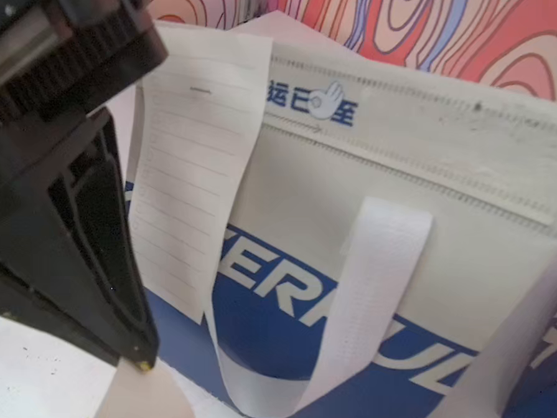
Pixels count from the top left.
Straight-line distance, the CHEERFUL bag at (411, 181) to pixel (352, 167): 2.5 cm.
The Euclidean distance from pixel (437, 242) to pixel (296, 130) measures 7.6 cm.
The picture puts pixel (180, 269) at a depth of 24.0 cm.
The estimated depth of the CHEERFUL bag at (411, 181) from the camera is 20.2 cm.
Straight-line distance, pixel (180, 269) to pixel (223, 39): 11.7 cm.
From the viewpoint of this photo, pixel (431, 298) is 21.2 cm away.
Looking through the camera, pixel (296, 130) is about 21.6 cm away.
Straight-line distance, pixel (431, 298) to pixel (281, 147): 9.3 cm.
